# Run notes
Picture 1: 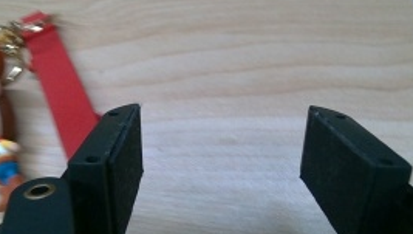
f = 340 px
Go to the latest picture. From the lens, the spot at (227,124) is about 15 centimeters away.
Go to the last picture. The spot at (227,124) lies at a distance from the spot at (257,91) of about 2 centimeters.
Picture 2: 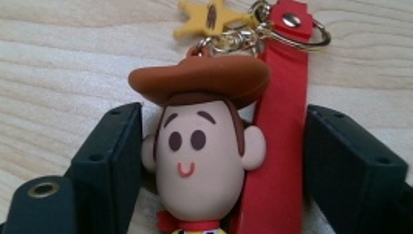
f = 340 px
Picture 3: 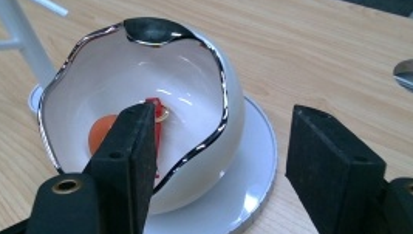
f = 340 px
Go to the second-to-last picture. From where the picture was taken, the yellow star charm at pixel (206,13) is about 13 centimeters away.
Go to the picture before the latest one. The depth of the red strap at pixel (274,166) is 9 centimeters.
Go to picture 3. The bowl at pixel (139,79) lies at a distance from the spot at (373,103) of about 21 centimeters.
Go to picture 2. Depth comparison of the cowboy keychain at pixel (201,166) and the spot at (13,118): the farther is the spot at (13,118).
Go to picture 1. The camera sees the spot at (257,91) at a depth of 15 centimeters.
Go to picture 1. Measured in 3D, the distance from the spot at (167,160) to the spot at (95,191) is 7 centimeters.
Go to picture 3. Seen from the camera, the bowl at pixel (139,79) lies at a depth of 27 centimeters.
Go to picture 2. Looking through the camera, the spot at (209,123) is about 8 centimeters away.
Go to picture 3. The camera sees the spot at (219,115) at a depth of 24 centimeters.
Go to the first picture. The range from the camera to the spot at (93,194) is 7 centimeters.
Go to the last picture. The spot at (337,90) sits 32 centimeters from the camera.
